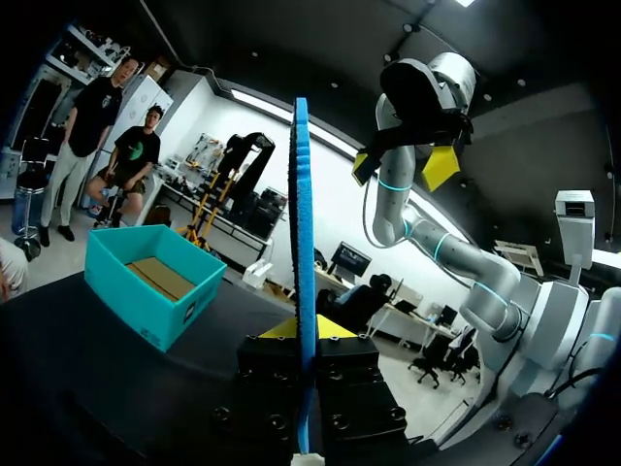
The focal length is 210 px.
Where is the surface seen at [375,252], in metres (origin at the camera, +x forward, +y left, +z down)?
(3.359, -1.140, 0.255)

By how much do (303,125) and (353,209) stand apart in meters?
3.293

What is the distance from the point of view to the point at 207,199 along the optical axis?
252.8cm

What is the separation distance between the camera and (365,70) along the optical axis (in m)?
1.958

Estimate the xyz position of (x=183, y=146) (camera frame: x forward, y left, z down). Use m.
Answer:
(2.846, 2.194, -1.609)

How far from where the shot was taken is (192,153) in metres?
2.881

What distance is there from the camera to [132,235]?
446 mm

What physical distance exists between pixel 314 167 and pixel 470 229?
128.55 inches

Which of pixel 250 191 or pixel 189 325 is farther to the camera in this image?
pixel 250 191

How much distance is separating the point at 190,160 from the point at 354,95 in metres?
2.866

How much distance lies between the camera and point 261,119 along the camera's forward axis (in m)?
2.983

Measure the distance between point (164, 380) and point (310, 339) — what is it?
1.304 ft

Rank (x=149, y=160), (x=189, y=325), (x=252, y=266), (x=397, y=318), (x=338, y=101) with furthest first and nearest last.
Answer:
(x=397, y=318), (x=338, y=101), (x=252, y=266), (x=149, y=160), (x=189, y=325)

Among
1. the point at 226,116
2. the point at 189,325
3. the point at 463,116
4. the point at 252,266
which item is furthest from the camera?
the point at 226,116

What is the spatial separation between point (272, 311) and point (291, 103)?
2.963 meters

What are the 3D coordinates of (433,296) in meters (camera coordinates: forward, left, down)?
(3.613, -2.607, 1.231)

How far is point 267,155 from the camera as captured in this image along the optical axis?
220.8 centimetres

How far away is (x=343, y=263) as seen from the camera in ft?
10.434

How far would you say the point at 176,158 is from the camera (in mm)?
2848

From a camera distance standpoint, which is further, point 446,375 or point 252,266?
point 446,375

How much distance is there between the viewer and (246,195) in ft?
7.253

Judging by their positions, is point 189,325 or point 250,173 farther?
point 250,173

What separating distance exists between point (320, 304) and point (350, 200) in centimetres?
170.3
